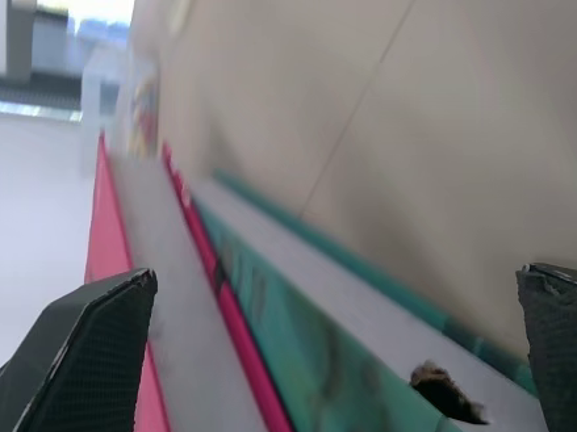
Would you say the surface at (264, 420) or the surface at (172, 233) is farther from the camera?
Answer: The surface at (172, 233)
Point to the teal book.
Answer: (308, 351)
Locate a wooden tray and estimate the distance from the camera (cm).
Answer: No wooden tray in this image
